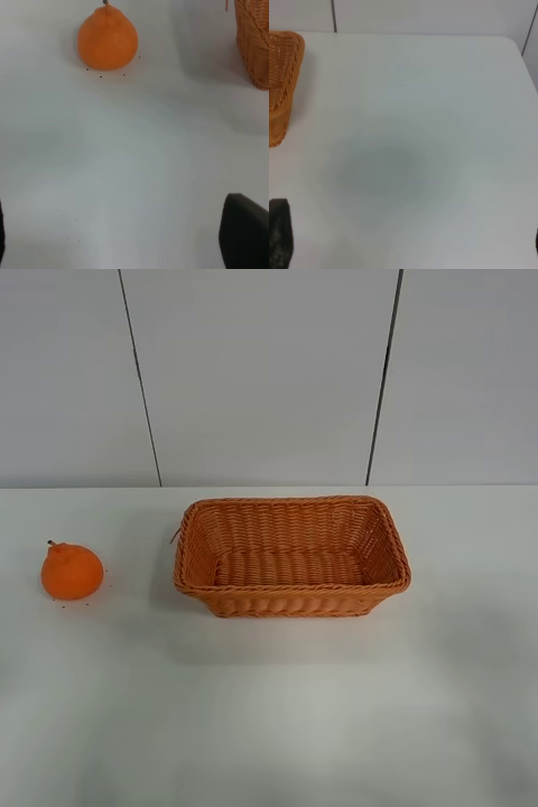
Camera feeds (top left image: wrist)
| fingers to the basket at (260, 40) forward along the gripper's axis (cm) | 23.8 |
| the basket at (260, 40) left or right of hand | right |
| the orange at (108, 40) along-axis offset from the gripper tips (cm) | 28.3 |
